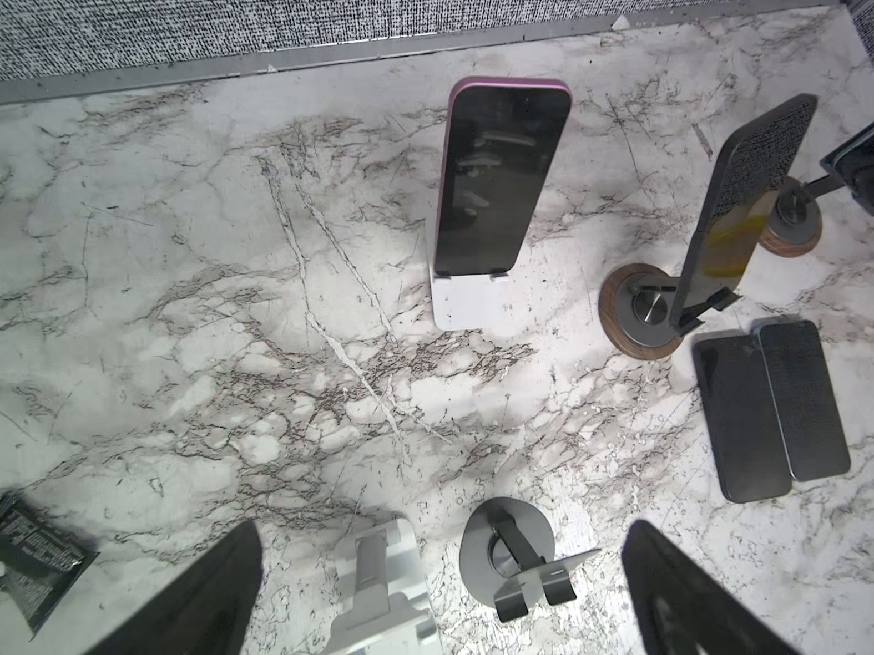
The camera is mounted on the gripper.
From the camera's viewpoint, should the purple-edged phone be moved right or left to close the sideways gap to the black snack packet at (16, 554)? -> left
Is the pixel column number of the black snack packet at (16, 554) lower than that of the image's centre column? -> yes
Which side of the frame, right or left, is free of the round stand at (633, 314)? -> left
